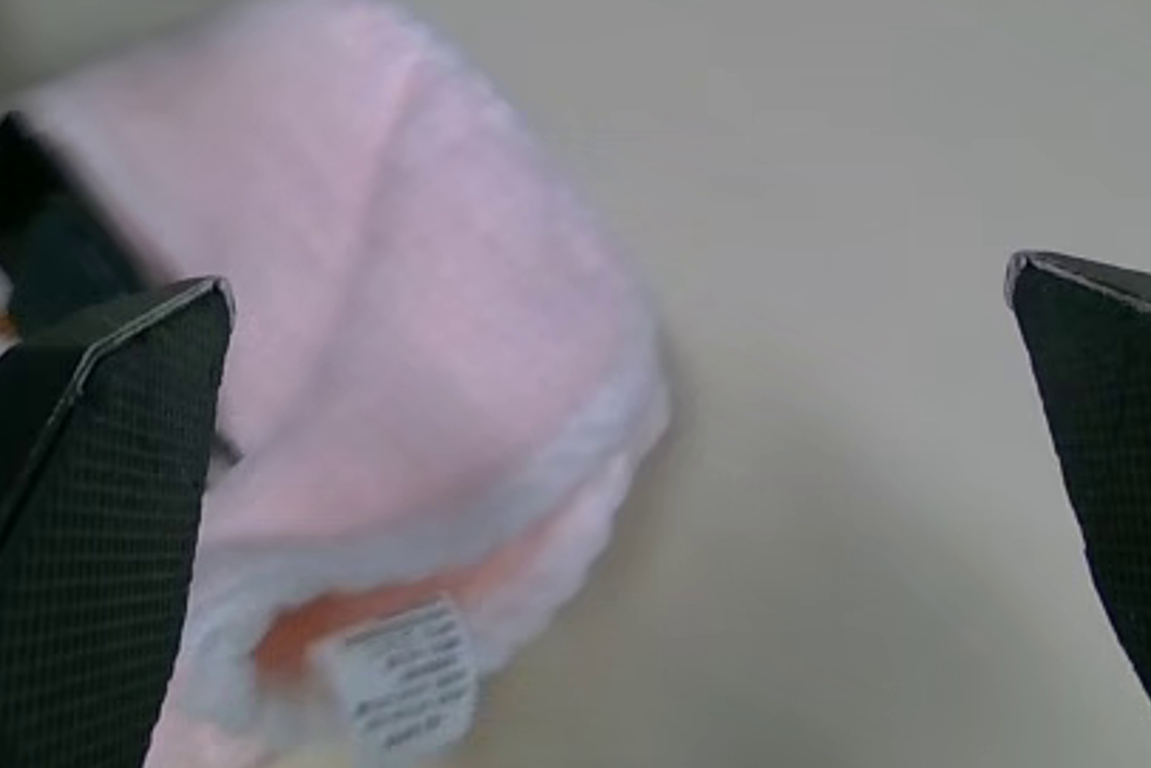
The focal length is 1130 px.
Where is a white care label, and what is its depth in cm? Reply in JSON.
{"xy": [403, 670], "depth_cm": 16.9}
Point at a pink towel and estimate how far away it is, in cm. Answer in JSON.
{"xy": [443, 409], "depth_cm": 20.5}
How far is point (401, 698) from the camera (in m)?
0.17
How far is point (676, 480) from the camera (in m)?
0.22
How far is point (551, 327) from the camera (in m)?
0.22
